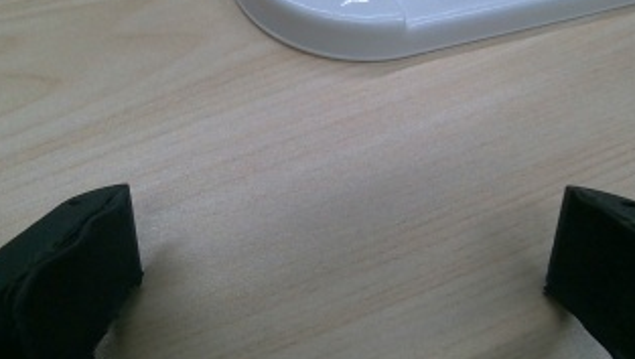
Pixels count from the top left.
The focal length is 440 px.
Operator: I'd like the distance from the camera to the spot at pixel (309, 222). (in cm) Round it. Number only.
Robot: 10
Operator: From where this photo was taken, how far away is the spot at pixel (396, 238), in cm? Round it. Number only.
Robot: 10
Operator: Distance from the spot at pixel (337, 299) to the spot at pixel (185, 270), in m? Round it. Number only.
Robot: 0.03
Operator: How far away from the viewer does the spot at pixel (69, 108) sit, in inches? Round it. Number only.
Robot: 5
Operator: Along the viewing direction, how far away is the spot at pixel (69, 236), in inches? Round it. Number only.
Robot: 3
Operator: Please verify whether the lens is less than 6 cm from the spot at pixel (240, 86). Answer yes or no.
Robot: No.
